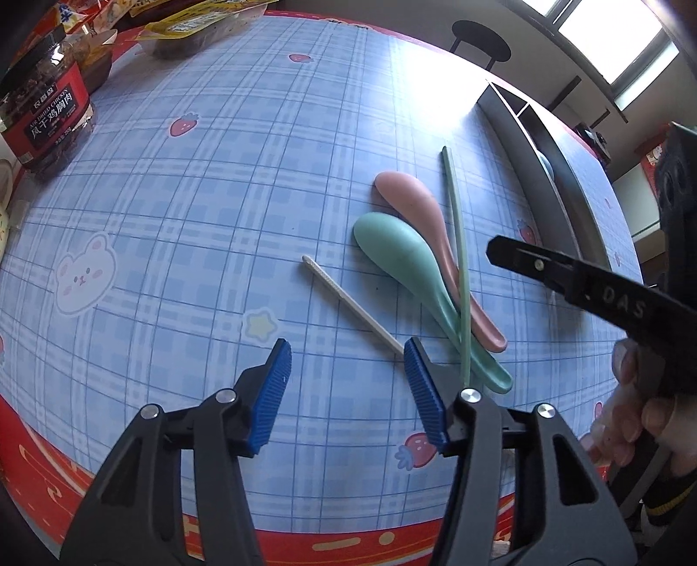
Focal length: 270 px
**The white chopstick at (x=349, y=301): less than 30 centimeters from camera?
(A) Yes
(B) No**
A

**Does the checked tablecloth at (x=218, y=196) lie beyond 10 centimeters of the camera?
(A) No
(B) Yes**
B

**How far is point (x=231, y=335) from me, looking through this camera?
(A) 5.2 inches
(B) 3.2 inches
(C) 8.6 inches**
A

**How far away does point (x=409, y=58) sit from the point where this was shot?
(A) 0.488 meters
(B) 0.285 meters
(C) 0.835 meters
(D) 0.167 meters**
B

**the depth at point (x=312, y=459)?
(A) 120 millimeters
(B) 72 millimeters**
A

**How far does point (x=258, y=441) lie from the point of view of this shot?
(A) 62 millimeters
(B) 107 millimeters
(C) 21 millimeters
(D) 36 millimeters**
A

